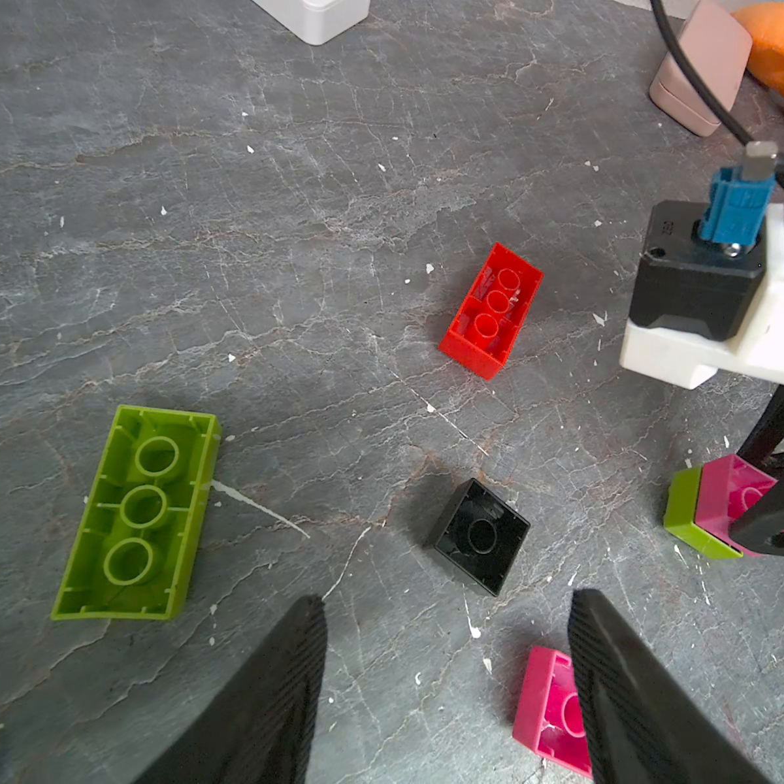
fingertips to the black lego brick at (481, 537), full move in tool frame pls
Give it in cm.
Right 1.3 centimeters, down 5.0 centimeters, forward 7.1 centimeters
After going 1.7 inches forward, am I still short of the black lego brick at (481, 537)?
Yes
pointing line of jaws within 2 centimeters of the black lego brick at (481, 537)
No
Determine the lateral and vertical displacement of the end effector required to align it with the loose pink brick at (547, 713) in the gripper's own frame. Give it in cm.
Right 3.7 centimeters, down 9.5 centimeters
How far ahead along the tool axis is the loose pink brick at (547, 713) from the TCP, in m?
0.032 meters
